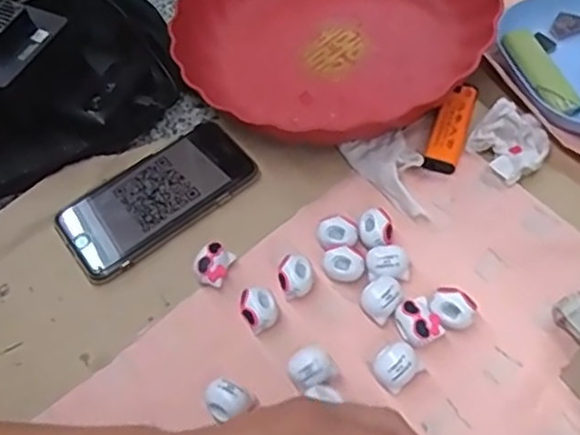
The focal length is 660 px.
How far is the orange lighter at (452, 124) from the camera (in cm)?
47.1
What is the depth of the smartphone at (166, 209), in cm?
46.1
